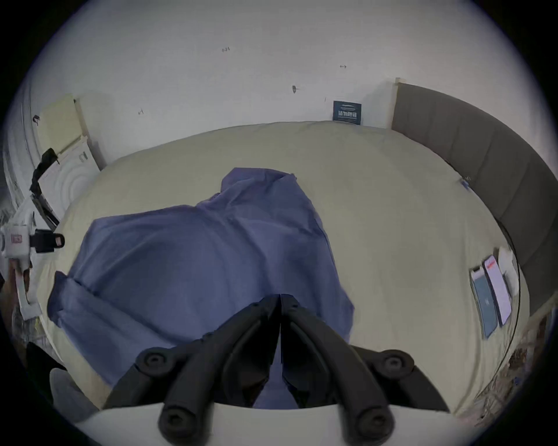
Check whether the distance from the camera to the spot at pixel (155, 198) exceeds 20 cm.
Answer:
Yes.
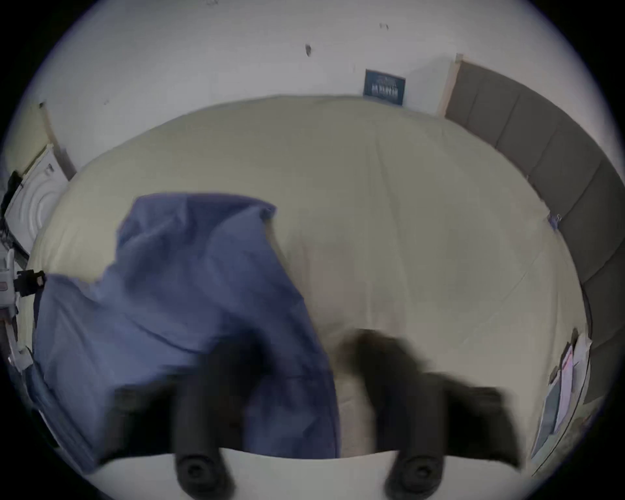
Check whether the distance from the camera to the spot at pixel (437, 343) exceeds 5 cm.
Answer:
Yes.
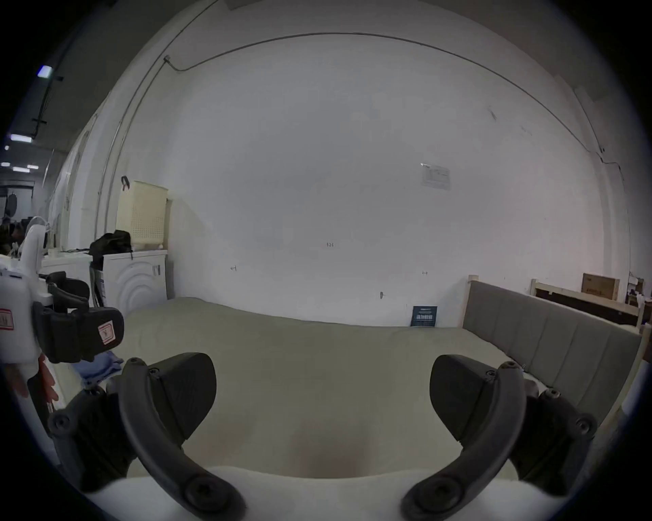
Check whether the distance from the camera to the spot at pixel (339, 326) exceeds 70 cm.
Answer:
Yes.
